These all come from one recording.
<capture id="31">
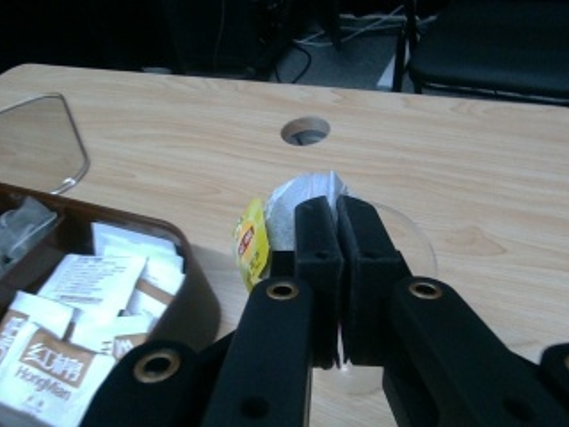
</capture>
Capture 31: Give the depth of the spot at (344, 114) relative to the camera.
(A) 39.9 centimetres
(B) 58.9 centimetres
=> A
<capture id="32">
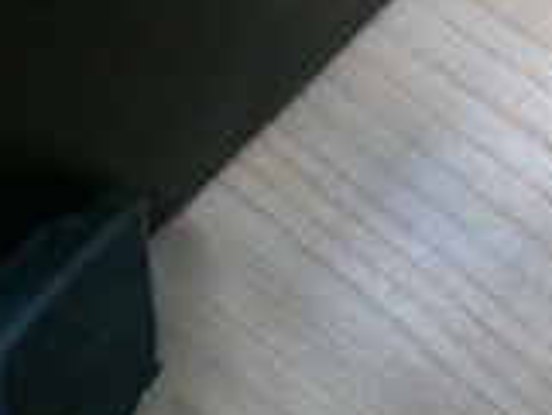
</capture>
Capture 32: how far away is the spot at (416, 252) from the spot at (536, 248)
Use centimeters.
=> 1.7 centimetres
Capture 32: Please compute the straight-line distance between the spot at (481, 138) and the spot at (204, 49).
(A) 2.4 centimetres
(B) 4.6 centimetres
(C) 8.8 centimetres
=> B
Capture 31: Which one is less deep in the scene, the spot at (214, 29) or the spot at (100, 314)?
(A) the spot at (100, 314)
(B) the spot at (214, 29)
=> A
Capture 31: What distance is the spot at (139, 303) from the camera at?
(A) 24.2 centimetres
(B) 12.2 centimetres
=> A
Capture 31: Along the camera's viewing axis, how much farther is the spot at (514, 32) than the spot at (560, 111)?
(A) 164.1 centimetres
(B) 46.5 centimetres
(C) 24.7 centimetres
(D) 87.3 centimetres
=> B
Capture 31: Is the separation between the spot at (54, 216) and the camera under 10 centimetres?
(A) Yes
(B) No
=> B
